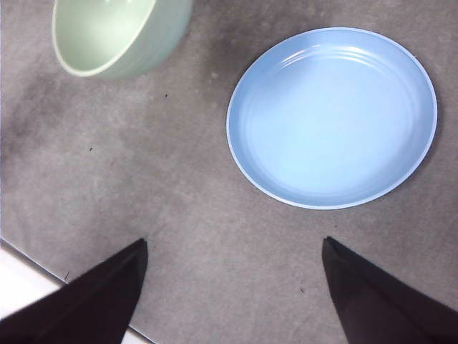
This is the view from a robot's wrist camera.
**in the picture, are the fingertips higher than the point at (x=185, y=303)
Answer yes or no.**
Yes.

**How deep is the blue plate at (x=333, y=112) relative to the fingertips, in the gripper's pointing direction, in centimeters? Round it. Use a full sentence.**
The blue plate at (x=333, y=112) lies ahead of the gripper tips, along the gripper axis, by 24 cm.

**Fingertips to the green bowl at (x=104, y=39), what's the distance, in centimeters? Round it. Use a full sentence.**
Distance from the claw tips to the green bowl at (x=104, y=39) is estimated at 27 cm.

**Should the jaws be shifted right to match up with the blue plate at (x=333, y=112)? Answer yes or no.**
yes

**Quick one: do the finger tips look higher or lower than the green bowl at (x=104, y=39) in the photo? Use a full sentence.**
In the photo, the finger tips appear lower than the green bowl at (x=104, y=39).

